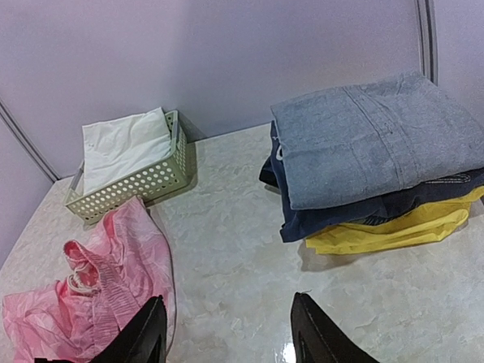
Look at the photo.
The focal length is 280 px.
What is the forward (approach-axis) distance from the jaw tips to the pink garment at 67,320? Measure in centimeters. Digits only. 14.5
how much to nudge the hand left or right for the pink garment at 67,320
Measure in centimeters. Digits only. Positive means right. -24.5
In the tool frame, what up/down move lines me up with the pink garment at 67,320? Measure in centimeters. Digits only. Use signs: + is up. -27.0
